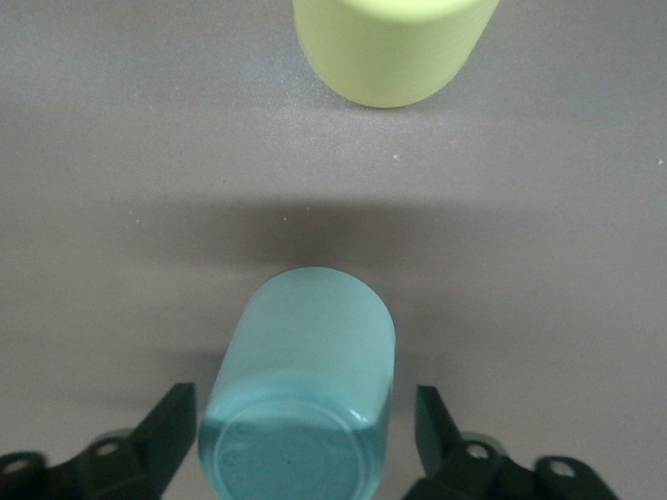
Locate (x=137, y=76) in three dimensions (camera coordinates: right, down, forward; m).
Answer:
(-0.085, -0.075, 0.171)

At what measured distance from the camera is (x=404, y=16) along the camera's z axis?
9.3 cm

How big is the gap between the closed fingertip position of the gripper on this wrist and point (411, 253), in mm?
76

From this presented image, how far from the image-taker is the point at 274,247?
185 mm

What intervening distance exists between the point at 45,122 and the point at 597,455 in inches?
12.06

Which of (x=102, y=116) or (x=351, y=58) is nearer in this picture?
(x=351, y=58)

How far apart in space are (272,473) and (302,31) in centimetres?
14.5

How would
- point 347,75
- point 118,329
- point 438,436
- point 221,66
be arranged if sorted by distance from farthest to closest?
point 118,329
point 221,66
point 347,75
point 438,436

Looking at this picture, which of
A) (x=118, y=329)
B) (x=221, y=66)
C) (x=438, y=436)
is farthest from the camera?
(x=118, y=329)

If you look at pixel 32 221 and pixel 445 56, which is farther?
pixel 32 221

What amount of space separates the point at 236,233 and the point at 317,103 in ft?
0.222

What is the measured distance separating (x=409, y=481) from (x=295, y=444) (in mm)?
127

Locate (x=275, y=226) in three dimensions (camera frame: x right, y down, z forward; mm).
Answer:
(-27, -11, 183)

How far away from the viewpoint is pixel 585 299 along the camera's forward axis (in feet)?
0.603

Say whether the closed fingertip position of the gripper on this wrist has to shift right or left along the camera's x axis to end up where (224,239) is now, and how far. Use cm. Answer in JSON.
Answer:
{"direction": "left", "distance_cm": 4.0}

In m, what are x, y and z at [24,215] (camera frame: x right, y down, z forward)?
(-0.145, -0.017, 0.186)

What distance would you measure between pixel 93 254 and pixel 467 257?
17.4 cm

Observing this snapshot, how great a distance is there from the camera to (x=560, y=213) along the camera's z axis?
0.176m

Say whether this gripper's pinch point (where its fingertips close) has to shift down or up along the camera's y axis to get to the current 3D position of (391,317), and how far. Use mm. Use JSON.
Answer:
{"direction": "up", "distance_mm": 29}

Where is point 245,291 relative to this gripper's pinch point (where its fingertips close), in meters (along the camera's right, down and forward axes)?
(-0.032, -0.041, 0.026)

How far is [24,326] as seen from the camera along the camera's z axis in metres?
0.198

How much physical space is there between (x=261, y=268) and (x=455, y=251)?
8.9cm

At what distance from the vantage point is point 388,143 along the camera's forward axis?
0.568 ft

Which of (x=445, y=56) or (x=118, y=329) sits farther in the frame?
(x=118, y=329)

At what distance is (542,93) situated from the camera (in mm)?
166

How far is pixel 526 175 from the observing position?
17.3cm

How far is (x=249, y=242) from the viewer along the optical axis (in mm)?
185
